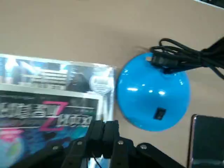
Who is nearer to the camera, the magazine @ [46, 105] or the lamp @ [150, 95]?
the magazine
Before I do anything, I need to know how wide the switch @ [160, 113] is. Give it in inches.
about 0.6 inches
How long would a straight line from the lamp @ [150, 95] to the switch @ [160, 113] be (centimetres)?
about 3.9 centimetres
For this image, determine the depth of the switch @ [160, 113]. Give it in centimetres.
about 20.8 centimetres
